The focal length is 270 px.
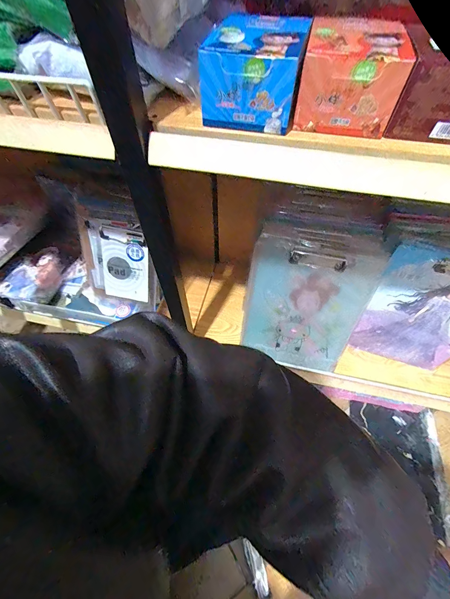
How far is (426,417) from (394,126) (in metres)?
0.737

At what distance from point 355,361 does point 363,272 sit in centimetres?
26.4

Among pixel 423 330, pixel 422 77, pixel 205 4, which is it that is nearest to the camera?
pixel 422 77

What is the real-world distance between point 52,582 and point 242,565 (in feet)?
1.795

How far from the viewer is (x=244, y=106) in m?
0.234

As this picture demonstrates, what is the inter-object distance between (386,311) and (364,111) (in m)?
0.429

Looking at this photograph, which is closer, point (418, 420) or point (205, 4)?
point (205, 4)

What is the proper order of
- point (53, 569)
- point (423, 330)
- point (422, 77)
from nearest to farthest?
point (53, 569), point (422, 77), point (423, 330)

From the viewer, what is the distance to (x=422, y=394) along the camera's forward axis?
597mm

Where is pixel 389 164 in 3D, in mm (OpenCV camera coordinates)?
(146, -120, 238)

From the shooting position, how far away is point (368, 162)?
9.49 inches

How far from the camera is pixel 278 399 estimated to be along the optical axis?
205mm

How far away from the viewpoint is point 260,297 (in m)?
0.544

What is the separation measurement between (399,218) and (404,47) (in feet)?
1.082

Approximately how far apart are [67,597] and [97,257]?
0.526 metres

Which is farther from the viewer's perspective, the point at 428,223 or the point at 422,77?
the point at 428,223

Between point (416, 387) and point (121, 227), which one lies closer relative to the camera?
point (121, 227)

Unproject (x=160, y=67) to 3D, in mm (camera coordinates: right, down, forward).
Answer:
(-60, -216, 250)

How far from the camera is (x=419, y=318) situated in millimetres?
536

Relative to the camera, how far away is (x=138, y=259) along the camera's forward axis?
564 mm

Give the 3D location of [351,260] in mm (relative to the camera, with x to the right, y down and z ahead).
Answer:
(215, -67, 456)

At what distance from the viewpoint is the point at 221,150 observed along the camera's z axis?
0.841 ft

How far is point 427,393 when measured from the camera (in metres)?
0.592
